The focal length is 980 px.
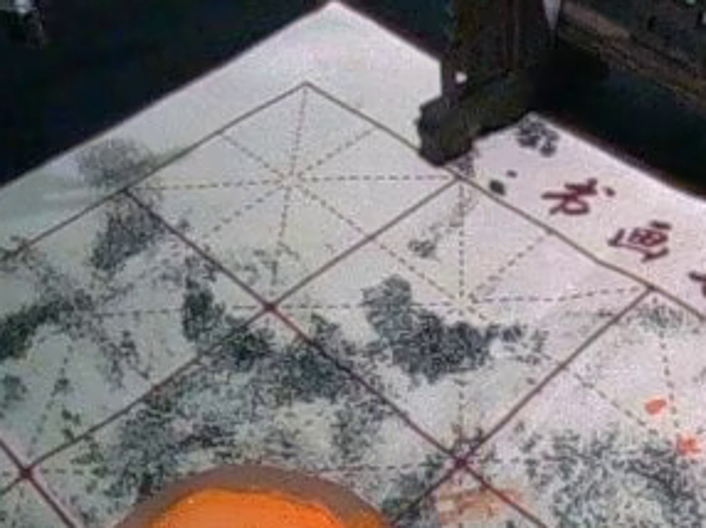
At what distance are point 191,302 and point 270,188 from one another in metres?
0.065

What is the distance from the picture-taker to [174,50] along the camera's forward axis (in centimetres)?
49.5

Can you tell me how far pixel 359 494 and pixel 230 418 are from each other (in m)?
0.055

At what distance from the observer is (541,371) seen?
0.323m

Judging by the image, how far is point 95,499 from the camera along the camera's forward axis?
1.038ft

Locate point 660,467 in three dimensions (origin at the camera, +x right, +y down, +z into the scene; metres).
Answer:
(0.096, 0.064, 0.291)

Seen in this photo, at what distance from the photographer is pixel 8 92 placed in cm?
48.6

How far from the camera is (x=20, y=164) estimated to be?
445mm

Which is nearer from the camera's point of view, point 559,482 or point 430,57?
point 559,482

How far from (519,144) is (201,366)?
0.163 m

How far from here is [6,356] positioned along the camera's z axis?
14.43 inches

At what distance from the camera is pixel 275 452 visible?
1.052 ft

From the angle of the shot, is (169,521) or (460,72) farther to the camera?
(460,72)

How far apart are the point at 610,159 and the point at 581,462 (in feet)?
0.494

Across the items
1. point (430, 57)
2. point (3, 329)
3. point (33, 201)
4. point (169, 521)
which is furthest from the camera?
point (430, 57)

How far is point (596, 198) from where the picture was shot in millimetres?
382

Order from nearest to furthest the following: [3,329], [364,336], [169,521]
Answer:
[169,521], [364,336], [3,329]

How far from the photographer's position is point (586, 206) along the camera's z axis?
1.245 feet

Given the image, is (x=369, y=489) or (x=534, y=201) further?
(x=534, y=201)

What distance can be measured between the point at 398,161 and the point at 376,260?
2.30 inches

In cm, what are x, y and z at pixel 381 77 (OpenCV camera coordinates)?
(1.4, -8.5, 45.7)

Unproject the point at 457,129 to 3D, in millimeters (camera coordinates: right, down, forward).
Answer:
(44, -55, 404)

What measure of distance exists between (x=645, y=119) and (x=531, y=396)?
157 mm
